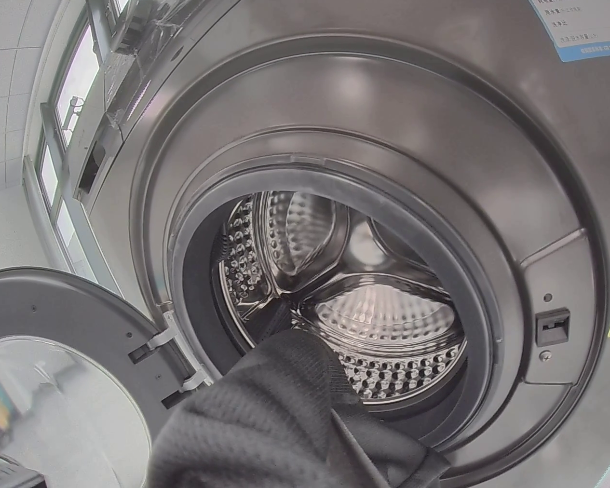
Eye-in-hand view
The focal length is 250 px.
Relative to the camera, pixel [227, 48] sits at a depth of 0.132 metres.
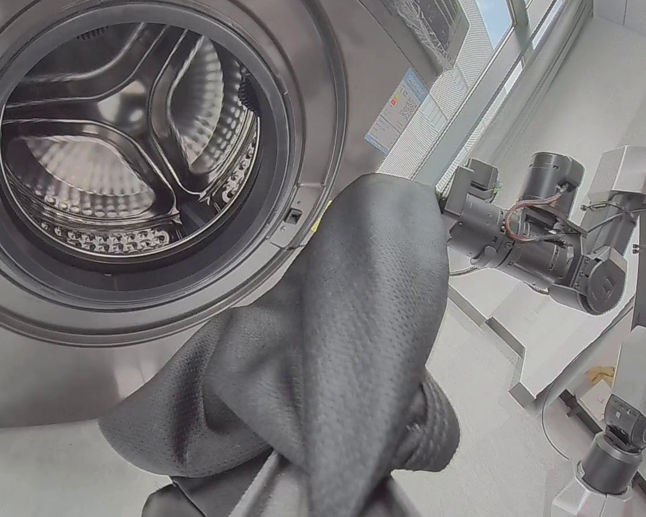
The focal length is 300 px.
Relative to the camera, pixel [146, 219] sits at a depth of 0.571 metres.
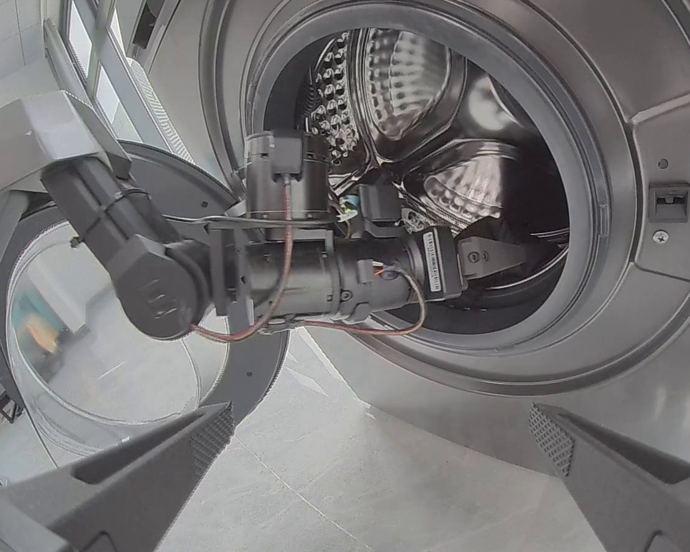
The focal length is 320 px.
Relative to the camera, pixel [521, 41] sits at a depth of 0.111 metres.
